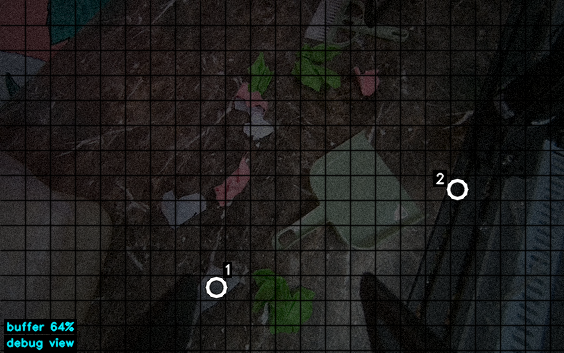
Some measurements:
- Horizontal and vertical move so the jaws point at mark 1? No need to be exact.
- Approximately 3 inches left and 5 inches down.
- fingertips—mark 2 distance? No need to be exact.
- Something like 12 inches.
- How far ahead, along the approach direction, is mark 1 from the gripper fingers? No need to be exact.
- Close to 4 inches.
